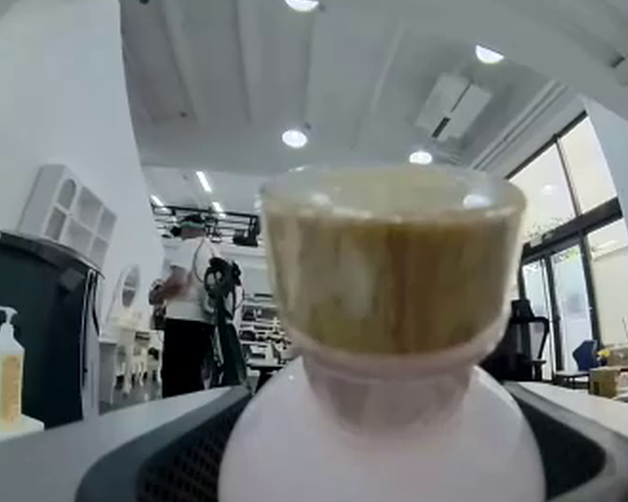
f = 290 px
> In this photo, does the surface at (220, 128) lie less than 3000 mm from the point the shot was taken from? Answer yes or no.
no
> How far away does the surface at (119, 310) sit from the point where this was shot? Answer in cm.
Close to 323.8 cm.
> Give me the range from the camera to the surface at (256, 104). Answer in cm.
It's 623.3 cm away.
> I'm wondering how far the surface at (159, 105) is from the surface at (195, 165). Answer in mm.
Just about 1635 mm.
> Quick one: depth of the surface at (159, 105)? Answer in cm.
I'd say 618.2 cm.
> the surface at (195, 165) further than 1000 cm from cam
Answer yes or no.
no
